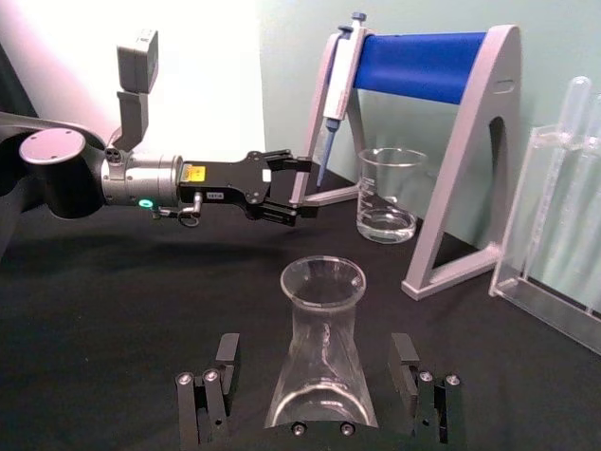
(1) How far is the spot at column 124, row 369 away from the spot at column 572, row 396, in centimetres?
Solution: About 37.4 centimetres.
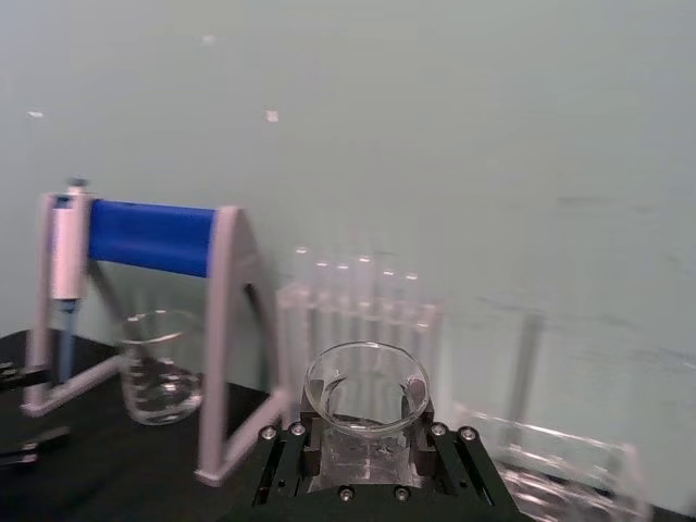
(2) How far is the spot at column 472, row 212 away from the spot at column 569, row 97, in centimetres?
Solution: About 12.1 centimetres.
